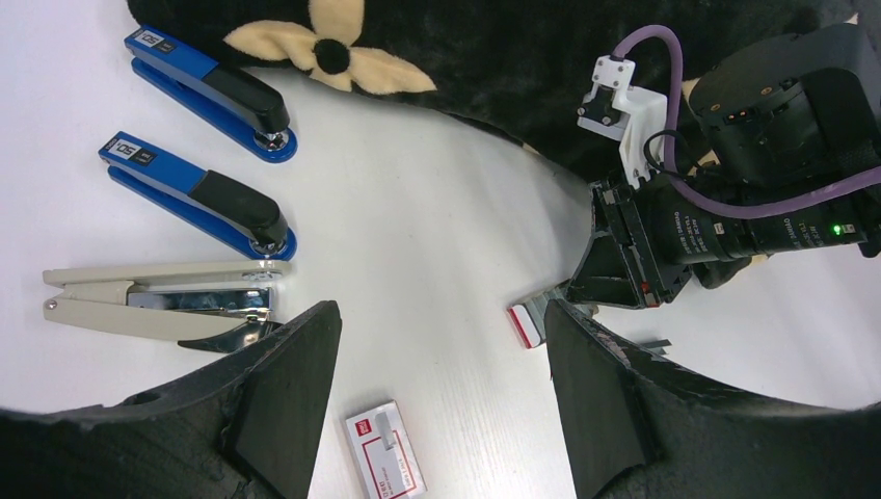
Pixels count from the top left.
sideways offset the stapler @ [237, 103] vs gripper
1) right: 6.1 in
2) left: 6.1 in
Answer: 2
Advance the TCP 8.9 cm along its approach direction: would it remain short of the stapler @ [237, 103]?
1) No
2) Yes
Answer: 2
